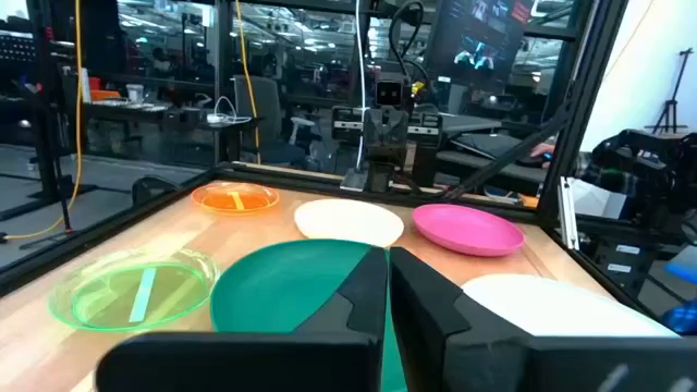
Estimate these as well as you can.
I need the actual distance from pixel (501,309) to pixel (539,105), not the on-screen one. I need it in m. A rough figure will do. Approximately 3.53m.
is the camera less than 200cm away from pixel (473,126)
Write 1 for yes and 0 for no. 1
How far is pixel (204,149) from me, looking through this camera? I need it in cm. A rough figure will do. Depth: 342cm.
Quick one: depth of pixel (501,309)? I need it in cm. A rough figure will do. 43cm from the camera.
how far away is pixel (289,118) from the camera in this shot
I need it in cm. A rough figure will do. 343cm from the camera.
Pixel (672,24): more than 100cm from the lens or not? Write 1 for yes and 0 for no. 1
